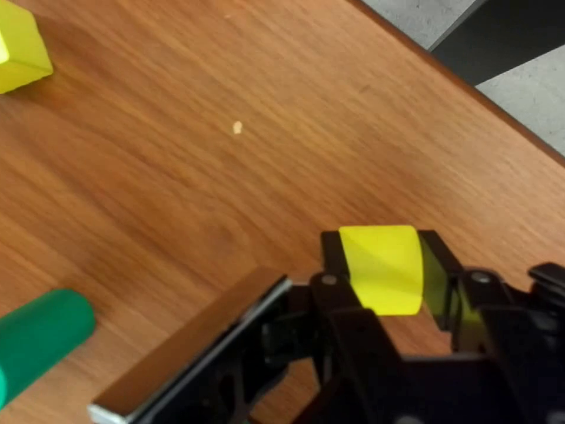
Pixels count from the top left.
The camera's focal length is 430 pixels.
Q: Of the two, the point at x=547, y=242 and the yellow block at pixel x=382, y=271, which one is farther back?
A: The point at x=547, y=242
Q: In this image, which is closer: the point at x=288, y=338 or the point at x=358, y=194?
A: The point at x=288, y=338
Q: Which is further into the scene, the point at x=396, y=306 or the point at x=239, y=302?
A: The point at x=396, y=306
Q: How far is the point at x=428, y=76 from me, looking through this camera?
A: 183mm
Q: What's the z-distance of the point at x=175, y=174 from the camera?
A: 202mm
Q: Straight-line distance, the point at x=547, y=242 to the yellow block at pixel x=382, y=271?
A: 95mm
